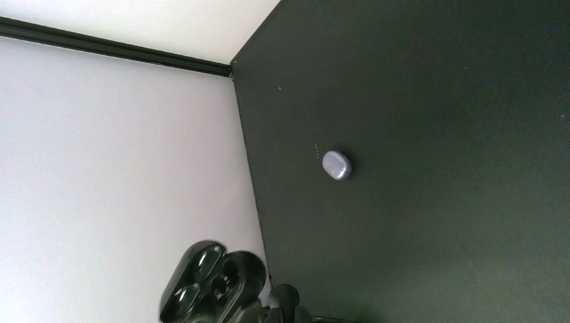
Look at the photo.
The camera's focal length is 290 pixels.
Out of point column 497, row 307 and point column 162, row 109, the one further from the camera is point column 162, row 109.
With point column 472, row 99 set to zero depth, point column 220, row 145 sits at 46.0 cm.
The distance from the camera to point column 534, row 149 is 33.4 cm.
